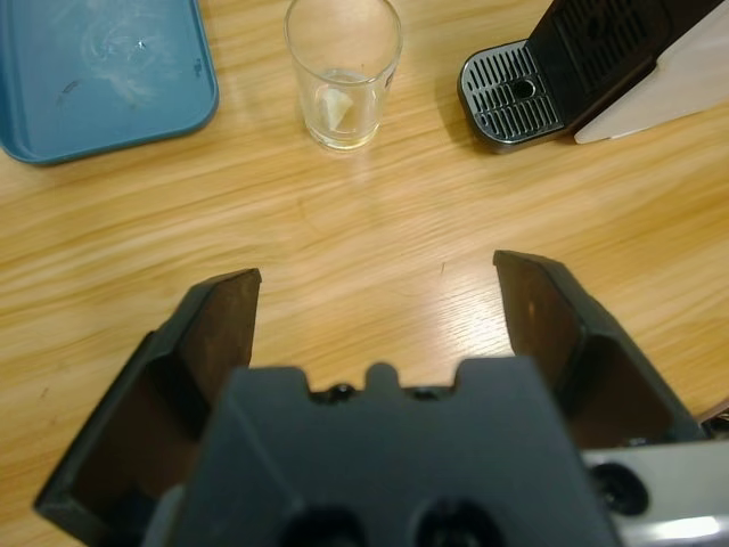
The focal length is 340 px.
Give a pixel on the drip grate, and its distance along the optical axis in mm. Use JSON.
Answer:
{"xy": [513, 95], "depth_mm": 279}

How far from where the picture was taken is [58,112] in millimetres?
259

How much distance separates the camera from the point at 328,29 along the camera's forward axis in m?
0.242

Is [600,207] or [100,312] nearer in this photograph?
[100,312]

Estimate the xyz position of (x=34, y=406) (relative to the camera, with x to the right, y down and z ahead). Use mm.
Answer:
(-249, 82, 243)

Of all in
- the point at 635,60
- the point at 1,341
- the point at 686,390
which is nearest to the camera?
the point at 635,60

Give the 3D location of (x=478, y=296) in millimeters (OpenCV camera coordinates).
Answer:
(91, 1, 287)

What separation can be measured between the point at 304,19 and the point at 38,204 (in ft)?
0.796

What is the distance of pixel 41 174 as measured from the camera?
25.6 cm

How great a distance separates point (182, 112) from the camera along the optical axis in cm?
26.8

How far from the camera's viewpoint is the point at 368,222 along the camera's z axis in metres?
0.282

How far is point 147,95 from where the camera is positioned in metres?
0.267

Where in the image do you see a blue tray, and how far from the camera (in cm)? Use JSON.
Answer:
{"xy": [104, 73], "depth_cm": 26.6}

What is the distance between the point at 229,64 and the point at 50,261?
8.28 inches

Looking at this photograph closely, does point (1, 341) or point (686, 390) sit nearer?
point (1, 341)

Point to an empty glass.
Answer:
(342, 71)

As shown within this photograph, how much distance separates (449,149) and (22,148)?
0.343m

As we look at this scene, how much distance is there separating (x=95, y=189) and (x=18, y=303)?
103mm

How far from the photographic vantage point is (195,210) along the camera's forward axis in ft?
0.878

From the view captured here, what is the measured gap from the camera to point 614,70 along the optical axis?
226 mm
